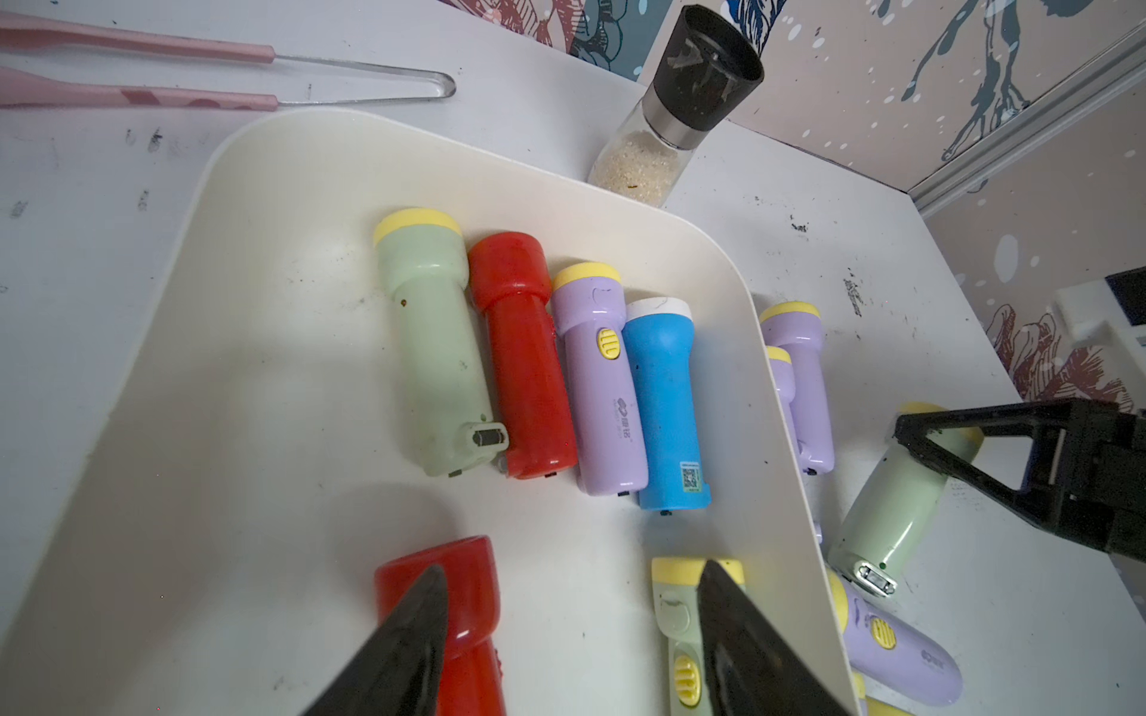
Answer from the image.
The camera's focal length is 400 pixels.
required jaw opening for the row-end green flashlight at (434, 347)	1.4 in
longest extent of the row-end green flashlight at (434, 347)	4.9 in
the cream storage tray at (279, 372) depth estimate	7.3 in
